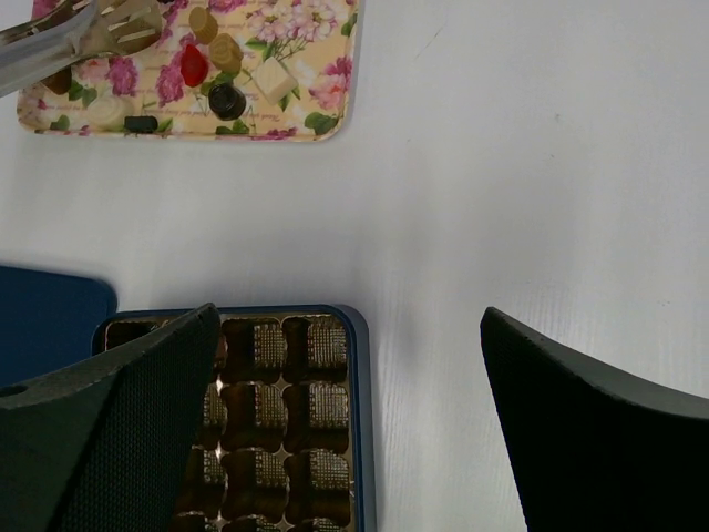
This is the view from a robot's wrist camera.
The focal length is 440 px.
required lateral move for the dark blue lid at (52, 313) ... Left.
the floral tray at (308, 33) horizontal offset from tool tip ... Left 37 mm.
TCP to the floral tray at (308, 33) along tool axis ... 282 mm.
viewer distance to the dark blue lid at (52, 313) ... 366 mm.
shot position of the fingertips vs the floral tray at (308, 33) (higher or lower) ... Lower.
